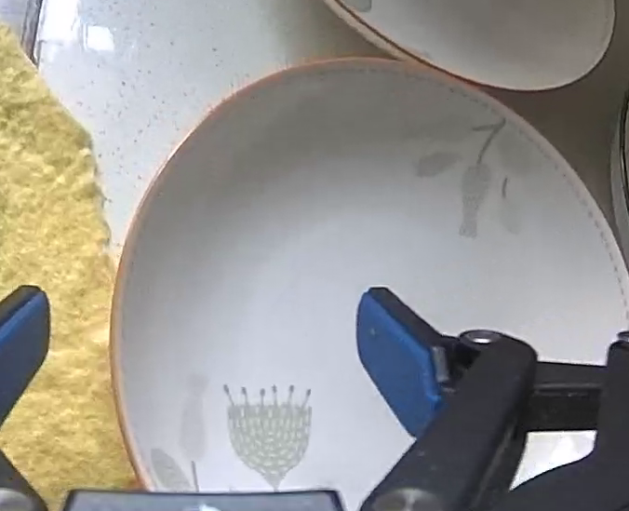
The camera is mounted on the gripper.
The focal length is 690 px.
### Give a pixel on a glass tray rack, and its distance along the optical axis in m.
not in frame

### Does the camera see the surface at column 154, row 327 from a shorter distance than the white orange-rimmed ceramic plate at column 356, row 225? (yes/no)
yes

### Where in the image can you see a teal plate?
teal plate not visible

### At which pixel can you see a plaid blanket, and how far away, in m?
not in the image

